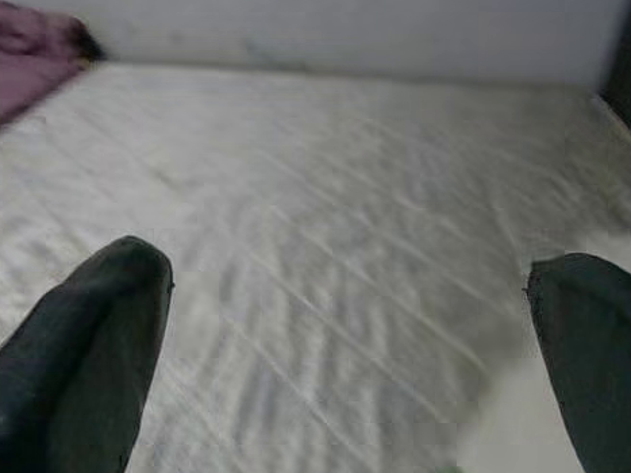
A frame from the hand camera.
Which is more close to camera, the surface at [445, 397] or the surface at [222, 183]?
The surface at [445, 397]
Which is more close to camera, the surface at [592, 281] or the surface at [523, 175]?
The surface at [592, 281]
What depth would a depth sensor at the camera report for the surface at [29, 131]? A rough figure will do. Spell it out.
Forty-three inches
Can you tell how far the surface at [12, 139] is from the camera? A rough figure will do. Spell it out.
Forty-two inches
